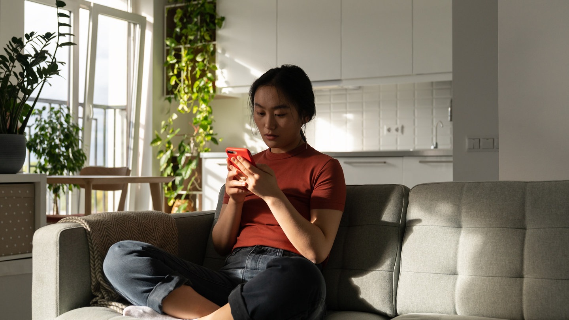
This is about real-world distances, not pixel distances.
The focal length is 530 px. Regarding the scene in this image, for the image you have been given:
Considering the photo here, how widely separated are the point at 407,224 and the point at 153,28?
14.4ft

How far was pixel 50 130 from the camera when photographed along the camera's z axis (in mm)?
4355

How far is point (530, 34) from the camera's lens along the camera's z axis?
241 centimetres

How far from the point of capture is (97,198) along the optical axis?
17.0 ft

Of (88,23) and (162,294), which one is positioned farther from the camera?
(88,23)

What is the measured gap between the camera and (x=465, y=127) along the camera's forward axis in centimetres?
297

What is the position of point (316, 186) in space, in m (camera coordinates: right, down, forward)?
(0.10, 0.08, 1.64)

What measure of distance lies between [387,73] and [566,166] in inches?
88.7

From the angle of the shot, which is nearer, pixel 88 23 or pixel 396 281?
pixel 396 281

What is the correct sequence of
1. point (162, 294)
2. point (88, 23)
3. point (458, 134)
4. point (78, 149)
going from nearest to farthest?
point (162, 294)
point (458, 134)
point (78, 149)
point (88, 23)

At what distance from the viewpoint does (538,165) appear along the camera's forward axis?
7.80 ft

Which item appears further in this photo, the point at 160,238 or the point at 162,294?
the point at 160,238

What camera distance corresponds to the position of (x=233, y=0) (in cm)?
504

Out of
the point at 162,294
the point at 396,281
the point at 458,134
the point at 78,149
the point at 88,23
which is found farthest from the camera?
the point at 88,23

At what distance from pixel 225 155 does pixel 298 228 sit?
334 cm

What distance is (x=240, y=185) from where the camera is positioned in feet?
5.28

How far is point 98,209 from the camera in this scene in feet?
17.0

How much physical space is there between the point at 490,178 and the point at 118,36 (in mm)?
3848

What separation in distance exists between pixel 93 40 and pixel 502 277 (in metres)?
4.40

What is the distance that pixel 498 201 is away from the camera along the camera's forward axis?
1564 mm

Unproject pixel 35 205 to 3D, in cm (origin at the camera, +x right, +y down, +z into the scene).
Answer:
(-108, 20, 228)

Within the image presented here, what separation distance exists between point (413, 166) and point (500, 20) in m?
1.72

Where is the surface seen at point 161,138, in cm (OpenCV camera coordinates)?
(-126, -22, 537)
